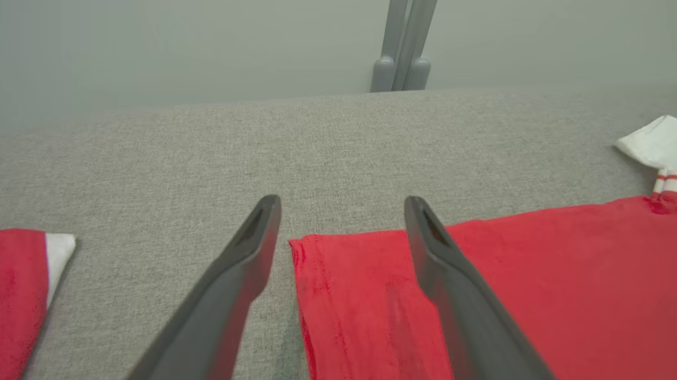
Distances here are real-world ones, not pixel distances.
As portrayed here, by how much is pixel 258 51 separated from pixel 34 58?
0.357m

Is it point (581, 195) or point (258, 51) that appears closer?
point (581, 195)

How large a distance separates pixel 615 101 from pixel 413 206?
1.158ft

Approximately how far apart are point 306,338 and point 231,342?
0.294 ft

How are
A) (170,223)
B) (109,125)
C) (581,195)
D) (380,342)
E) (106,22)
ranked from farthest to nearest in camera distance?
1. (106,22)
2. (109,125)
3. (581,195)
4. (170,223)
5. (380,342)

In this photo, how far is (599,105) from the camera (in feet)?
0.988

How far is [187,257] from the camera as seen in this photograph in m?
0.177

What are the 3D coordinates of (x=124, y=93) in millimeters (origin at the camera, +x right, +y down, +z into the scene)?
(-385, -175, 538)

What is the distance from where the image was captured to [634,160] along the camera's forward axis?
24.8 centimetres

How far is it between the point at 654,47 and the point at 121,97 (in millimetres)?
1064

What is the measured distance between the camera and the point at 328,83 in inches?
23.08

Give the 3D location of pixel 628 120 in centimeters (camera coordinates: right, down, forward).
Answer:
(27.9, -6.6, 28.7)

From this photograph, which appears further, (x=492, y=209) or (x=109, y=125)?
(x=109, y=125)

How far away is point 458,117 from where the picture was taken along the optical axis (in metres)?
0.275

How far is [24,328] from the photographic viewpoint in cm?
14.2

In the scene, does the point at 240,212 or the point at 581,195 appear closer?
the point at 240,212

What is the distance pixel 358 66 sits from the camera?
0.567 meters

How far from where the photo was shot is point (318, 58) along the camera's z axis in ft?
1.781

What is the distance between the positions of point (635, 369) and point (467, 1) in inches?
20.88

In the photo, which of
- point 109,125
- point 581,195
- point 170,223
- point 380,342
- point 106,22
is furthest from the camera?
point 106,22

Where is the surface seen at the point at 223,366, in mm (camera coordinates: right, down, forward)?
(-25, 39, 66)

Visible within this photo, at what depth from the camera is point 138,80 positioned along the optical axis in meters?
0.523

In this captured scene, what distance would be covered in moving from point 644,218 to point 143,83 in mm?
676
